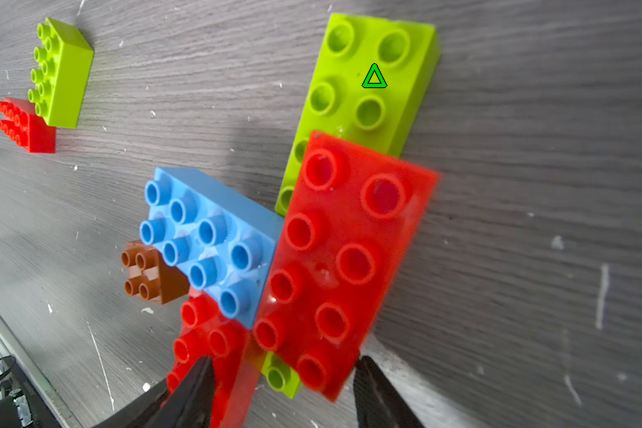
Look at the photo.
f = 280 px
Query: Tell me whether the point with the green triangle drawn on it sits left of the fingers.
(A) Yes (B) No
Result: (B) No
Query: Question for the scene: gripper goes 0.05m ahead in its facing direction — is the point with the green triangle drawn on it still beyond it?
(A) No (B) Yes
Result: (A) No
